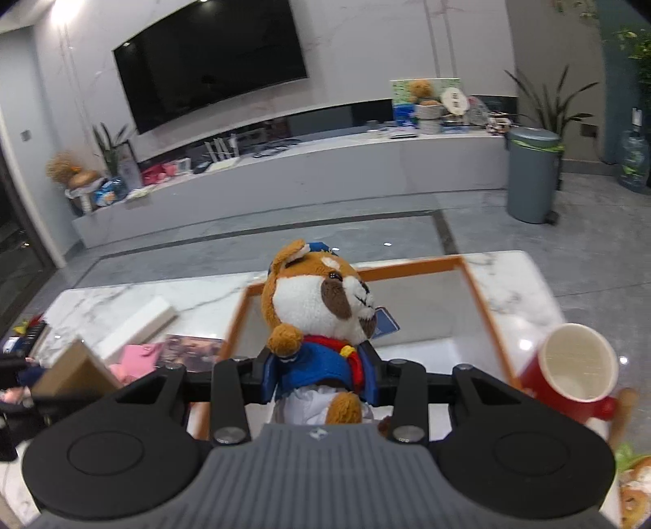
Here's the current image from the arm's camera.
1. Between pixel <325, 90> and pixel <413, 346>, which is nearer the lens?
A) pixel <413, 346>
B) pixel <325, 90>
A
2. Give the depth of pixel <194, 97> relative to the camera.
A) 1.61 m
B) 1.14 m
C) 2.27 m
A
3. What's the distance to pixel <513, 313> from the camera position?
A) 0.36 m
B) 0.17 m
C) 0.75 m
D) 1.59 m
A
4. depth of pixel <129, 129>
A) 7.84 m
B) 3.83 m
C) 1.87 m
C
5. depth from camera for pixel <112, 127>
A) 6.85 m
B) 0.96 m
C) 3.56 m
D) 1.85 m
D
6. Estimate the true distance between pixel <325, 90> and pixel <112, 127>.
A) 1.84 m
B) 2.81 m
A
